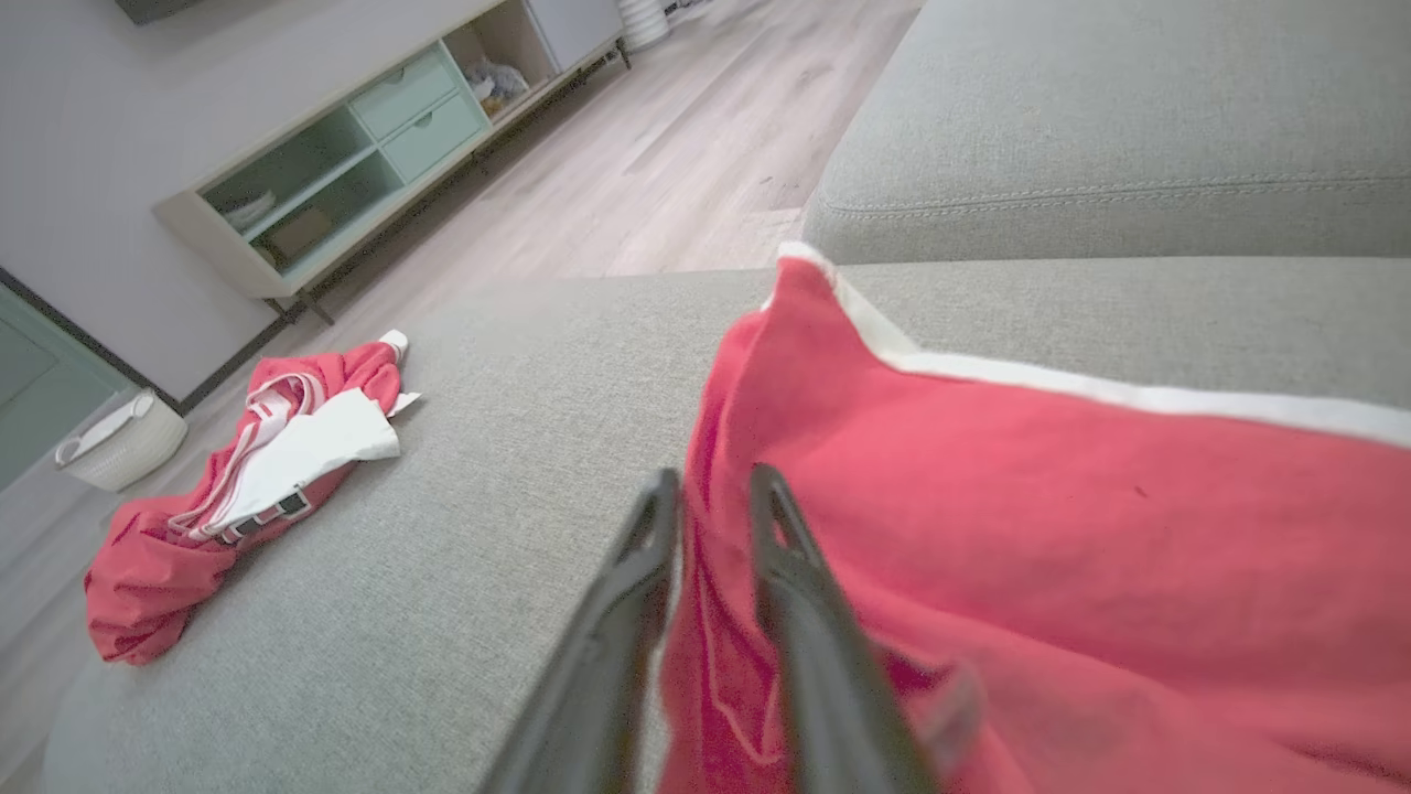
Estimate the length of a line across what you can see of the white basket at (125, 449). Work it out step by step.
True span ≈ 19.2 cm
Edges: (104, 418), (143, 477)
Span in the image = √((143 − 104)² + (477 − 418)²) = 71 px
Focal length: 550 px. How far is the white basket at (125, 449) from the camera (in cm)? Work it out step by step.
Depth = focal length × true span / span in the image = 550 × 19.2 / 71 = 148.7 cm
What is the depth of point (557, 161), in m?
2.087
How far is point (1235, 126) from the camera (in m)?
0.319
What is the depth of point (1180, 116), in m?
0.338
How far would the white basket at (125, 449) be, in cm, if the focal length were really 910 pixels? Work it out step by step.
Depth = focal length × true span / span in the image = 910 × 19.2 / 71 = 246.1 cm
